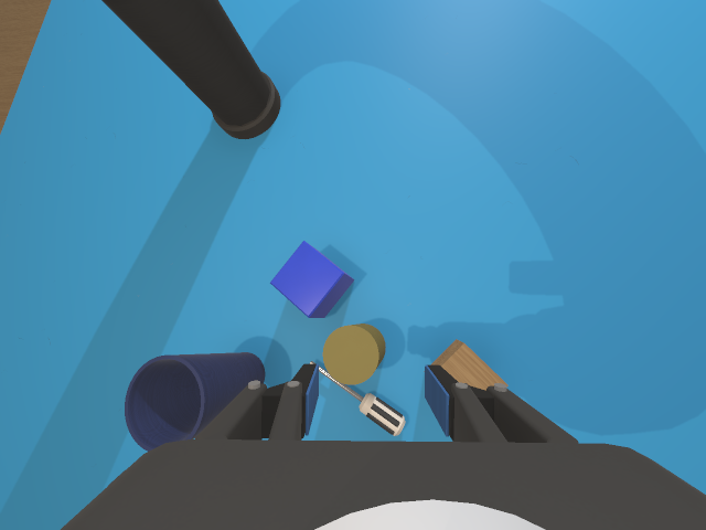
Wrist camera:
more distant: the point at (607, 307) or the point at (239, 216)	The point at (239, 216)
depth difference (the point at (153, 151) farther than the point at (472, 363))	0.168 metres
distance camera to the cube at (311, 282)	0.272 metres
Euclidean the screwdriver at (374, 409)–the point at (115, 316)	0.349 metres
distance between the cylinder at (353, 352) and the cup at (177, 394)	0.169 metres
